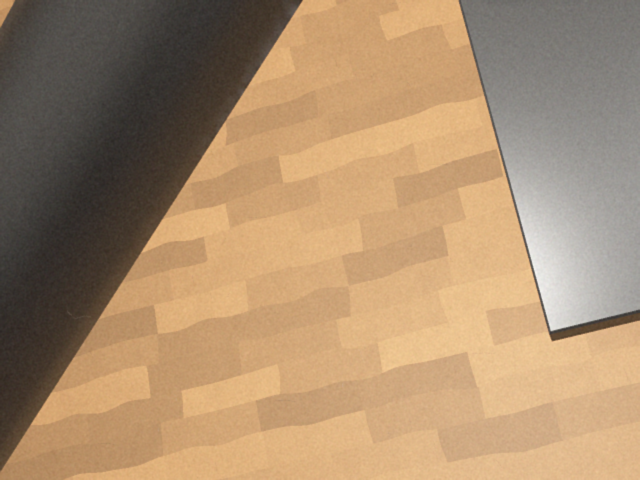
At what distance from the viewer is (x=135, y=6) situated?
0.153 metres

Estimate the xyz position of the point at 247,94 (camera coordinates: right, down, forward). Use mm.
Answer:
(-130, -260, 1643)

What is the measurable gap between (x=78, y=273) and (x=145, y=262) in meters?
1.450

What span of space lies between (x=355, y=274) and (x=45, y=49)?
4.335 feet

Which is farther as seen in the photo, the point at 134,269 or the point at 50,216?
the point at 134,269

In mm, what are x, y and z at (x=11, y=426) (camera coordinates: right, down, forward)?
(-65, 39, 192)

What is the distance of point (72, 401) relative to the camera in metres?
1.562

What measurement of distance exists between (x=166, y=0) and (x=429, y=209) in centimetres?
133.0

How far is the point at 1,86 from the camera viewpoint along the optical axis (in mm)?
164

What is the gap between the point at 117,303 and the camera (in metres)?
1.593

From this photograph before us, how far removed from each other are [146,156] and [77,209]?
1.6cm

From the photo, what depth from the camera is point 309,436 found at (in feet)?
4.640

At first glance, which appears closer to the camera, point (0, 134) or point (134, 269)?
point (0, 134)

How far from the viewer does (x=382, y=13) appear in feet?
5.273

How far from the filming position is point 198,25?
15.6 cm

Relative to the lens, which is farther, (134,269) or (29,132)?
(134,269)

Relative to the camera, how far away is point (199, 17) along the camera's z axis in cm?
15.6

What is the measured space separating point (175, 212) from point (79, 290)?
1.452 metres

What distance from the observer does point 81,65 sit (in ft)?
0.516

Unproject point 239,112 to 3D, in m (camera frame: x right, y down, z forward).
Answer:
(-0.144, -0.227, 1.636)
